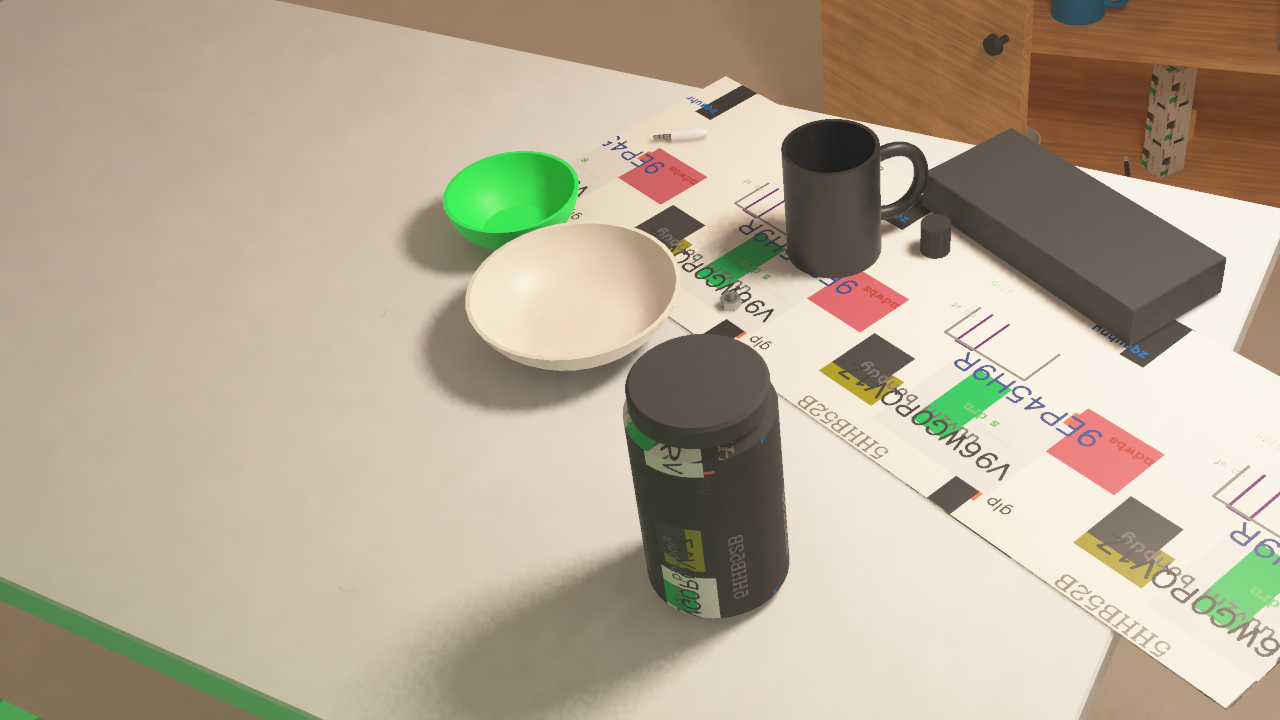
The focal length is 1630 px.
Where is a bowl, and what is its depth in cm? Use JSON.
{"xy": [510, 196], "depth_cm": 121.9}
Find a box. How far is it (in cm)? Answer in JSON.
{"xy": [1074, 235], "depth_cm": 108.0}
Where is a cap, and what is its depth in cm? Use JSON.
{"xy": [935, 236], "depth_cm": 111.2}
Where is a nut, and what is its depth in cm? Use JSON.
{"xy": [732, 298], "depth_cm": 111.3}
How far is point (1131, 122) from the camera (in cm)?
259.6
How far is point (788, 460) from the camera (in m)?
0.999
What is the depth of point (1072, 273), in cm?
105.4
